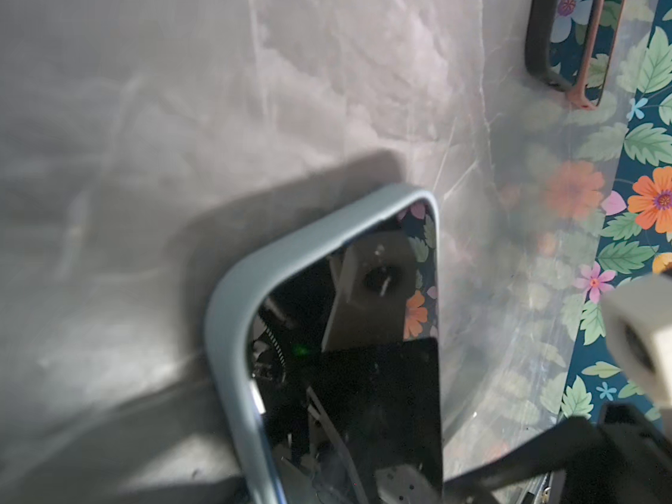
<question>Range to point column 498, row 5? (Unit: millimetres)</question>
<answer>150 mm.</answer>
<question>Camera-to-case seen at column 223, row 302 range? (Unit: millimetres)</question>
<answer>I'd estimate 75 mm.</answer>
<question>Estimate the camera's range to point column 177, row 51. (Unit: millimetres)</question>
<answer>About 65 mm.</answer>
<question>What's the distance to point column 259, row 363 from the camera position? (Unit: millimetres)</question>
<answer>It's roughly 76 mm from the lens.</answer>
<question>What is the depth separation between point column 385, row 48 and point column 454, row 0, the farther of the two? (Unit: millimetres)</question>
<answer>It's 22 mm farther away.</answer>
<question>Give the depth of point column 410, row 146 relative to the camera. (Unit: millimetres)</question>
<answer>121 mm from the camera.</answer>
<question>Tell me how far into the scene point column 671, row 417 sits, measured from the camera. (Unit: millimetres)</question>
<answer>Maybe 128 mm.</answer>
